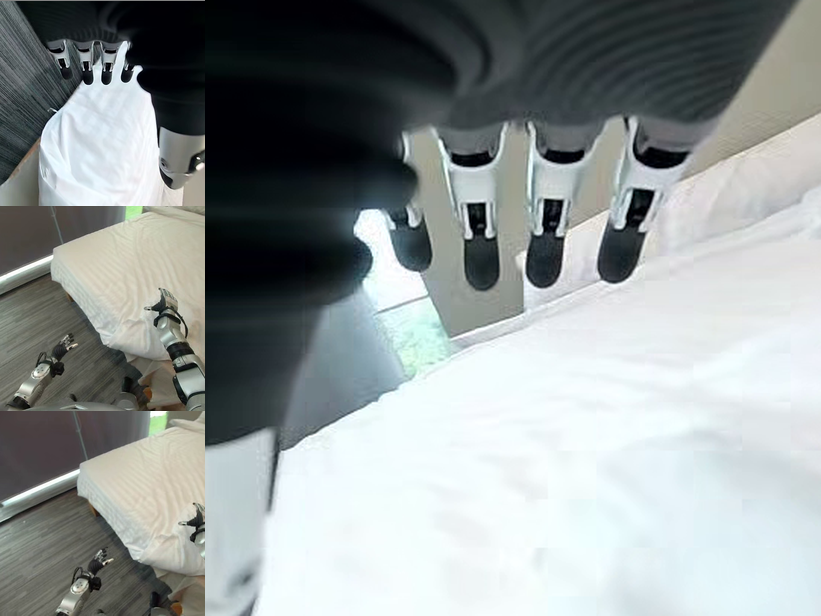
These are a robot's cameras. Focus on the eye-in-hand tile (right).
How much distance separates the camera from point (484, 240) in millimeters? I'd say 182 mm.
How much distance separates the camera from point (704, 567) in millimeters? I'd say 140 mm.
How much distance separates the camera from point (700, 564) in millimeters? I'd say 142 mm.
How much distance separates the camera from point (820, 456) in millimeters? I'd say 170 mm.
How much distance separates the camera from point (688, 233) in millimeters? I'd say 919 mm.
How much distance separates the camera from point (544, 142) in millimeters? I'd say 144 mm.
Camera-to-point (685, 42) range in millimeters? About 80 mm from the camera.
